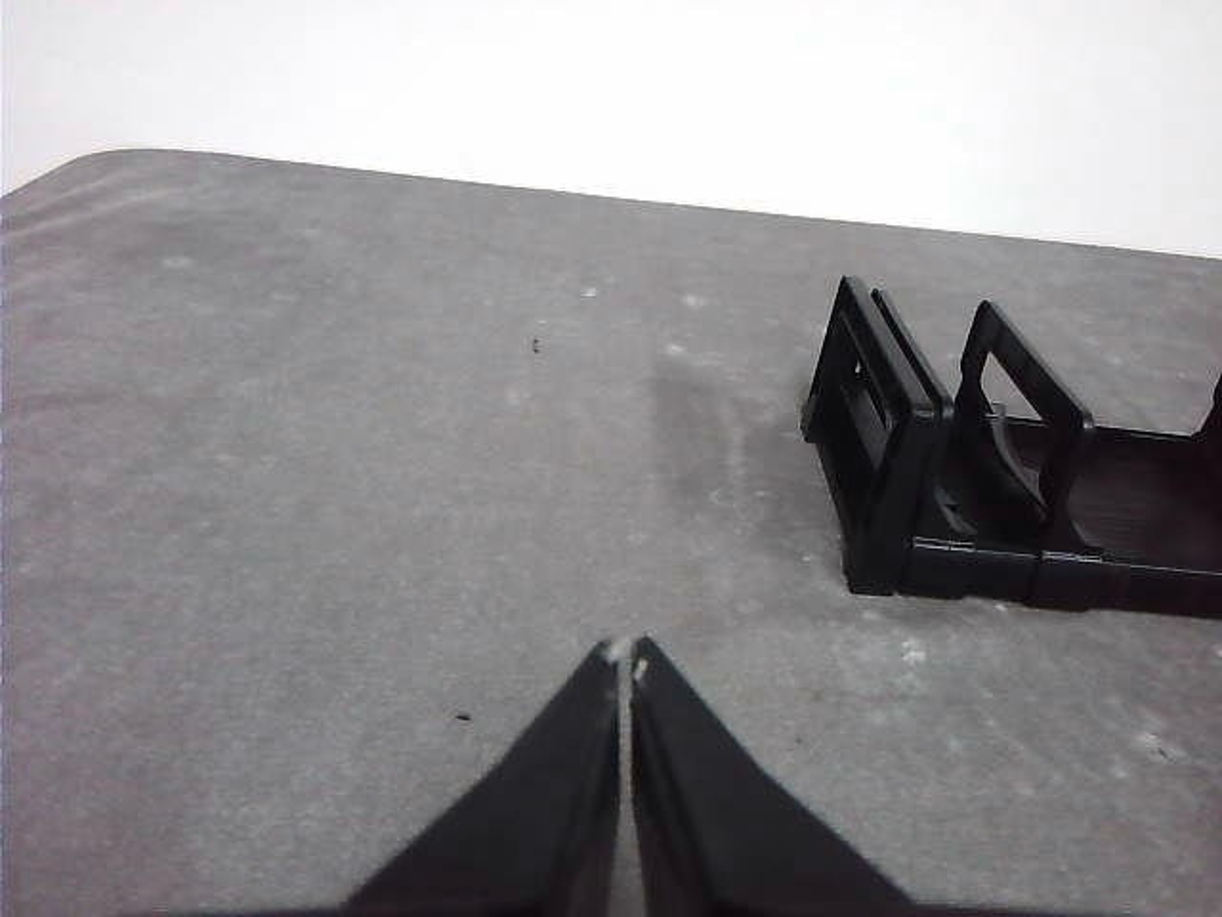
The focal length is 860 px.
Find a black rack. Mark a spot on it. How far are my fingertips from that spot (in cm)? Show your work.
Where the fingertips would meet: at (632, 667), depth ≈ 12.3 cm
Black rack: at (1058, 511), depth ≈ 32.2 cm
Ahead = object depth − fingertip depth = 32.2 − 12.3 = 19.9 cm
Right of the fingertips ≈ 15.9 cm
Down from the fingertips ≈ -1.0 cm
Distance = √(ahead² + right² + down²) = √(19.9² + 15.9² + (-1.0)²) = 25.5 cm
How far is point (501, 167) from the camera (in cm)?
70.0
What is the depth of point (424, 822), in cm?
22.6
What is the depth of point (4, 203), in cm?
56.0
